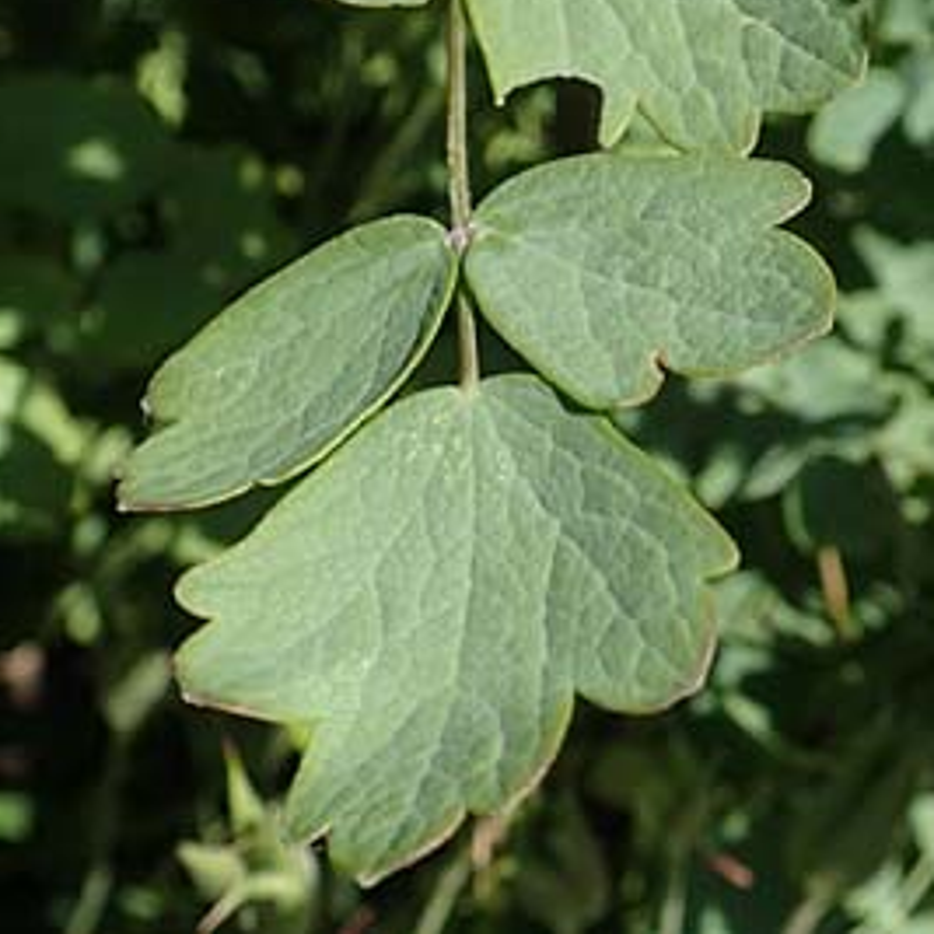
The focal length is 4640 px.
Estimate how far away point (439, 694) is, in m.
0.245
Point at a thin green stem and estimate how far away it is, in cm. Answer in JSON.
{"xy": [460, 159], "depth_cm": 26.5}
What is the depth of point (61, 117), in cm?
33.1
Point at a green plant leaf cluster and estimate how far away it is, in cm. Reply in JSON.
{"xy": [536, 246], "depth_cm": 25.7}
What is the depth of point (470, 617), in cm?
24.5
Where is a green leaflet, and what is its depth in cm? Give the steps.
Pixel: (453, 610)
Opposite edges: (194, 701), (676, 491)
Size in the image = √((676 - 194)² + (701 - 491)²) = 526 px
Actual size ≈ 2.8 cm
Distance = focal length · actual size / size in the image = 4640 · 2.8 / 526 = 24.7 cm
